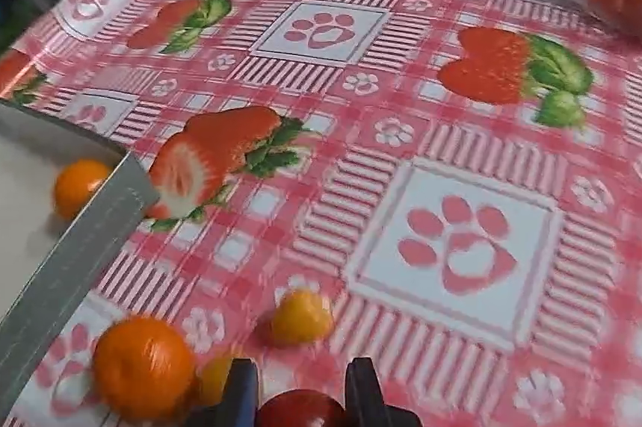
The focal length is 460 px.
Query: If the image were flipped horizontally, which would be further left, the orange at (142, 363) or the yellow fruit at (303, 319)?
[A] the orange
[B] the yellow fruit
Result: B
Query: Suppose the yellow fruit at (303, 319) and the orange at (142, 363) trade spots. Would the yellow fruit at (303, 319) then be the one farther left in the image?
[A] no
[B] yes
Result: B
